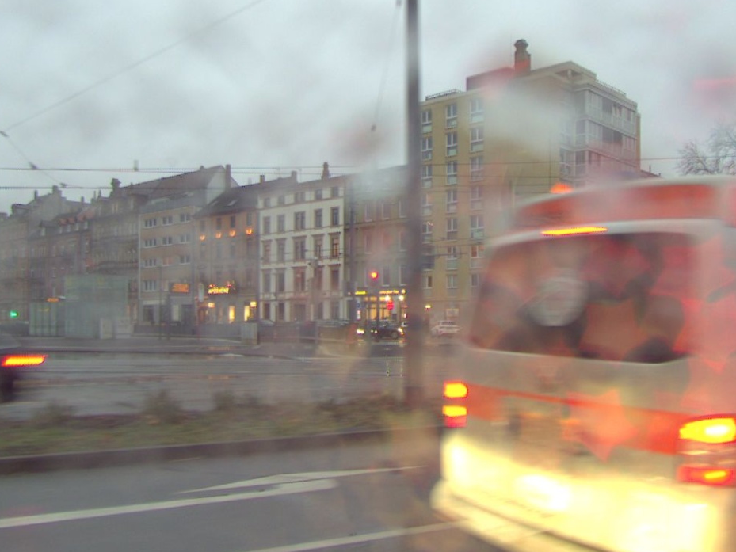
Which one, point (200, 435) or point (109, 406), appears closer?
point (200, 435)

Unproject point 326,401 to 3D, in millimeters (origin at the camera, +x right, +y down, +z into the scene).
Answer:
(-622, 1738, 11197)

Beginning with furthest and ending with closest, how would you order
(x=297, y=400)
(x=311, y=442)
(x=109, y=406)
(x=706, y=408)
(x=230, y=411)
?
(x=297, y=400)
(x=109, y=406)
(x=230, y=411)
(x=311, y=442)
(x=706, y=408)

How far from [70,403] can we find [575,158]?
7062 cm

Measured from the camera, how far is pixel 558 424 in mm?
3793

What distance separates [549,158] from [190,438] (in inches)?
2677

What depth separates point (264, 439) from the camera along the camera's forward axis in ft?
26.0

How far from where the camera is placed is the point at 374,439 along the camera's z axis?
8.46 m

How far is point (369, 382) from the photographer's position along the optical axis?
42.4 ft

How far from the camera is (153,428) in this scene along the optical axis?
851 cm

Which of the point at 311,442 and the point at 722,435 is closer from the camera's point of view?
the point at 722,435

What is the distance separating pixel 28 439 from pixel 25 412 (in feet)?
7.18

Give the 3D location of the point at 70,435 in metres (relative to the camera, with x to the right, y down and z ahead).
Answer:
(-3.13, 1.61, 7.92)

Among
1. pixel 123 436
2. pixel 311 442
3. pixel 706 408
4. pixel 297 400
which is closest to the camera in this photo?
pixel 706 408

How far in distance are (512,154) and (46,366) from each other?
218 ft

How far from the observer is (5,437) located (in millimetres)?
7812

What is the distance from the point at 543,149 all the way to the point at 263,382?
64221 millimetres

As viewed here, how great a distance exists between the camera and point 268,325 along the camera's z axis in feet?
167

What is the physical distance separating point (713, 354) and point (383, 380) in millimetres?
9712

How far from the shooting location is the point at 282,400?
11440 millimetres

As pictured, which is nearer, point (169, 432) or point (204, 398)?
point (169, 432)

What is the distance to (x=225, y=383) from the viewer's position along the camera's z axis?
37.5 feet

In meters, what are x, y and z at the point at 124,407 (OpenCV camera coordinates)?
(-3.41, 1.76, 10.60)
